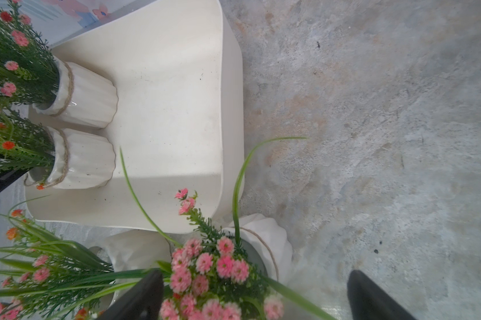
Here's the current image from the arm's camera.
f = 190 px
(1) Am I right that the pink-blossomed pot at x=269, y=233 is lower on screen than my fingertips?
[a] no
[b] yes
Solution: [a] no
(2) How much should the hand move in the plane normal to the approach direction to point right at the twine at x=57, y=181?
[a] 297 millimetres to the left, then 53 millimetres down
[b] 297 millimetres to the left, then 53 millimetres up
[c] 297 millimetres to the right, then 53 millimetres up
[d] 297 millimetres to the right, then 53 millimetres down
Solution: [a] 297 millimetres to the left, then 53 millimetres down
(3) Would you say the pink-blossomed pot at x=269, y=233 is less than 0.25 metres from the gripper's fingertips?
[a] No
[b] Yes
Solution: [b] Yes
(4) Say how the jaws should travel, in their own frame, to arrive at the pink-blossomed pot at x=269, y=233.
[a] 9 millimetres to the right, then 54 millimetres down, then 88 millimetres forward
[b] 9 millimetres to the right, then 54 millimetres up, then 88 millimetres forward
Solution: [a] 9 millimetres to the right, then 54 millimetres down, then 88 millimetres forward
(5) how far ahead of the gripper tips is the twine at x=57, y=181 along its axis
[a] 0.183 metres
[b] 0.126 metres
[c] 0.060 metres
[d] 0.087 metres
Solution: [a] 0.183 metres
